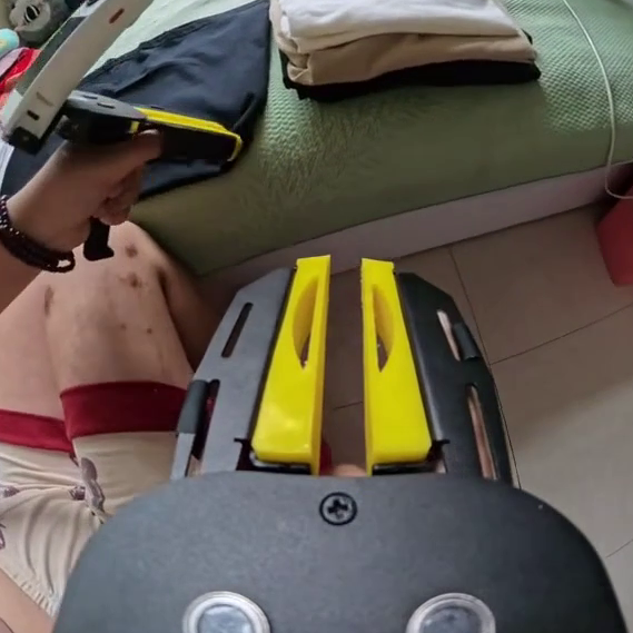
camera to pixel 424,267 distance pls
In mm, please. I'd say 648 millimeters.
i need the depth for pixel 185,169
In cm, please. Depth: 28.9 centimeters.
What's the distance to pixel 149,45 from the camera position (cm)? 36.9 centimeters, roughly.
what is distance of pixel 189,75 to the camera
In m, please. 0.321 meters, roughly.
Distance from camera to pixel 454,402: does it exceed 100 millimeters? No
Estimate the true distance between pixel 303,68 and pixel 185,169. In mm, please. About 159 millimeters apart.
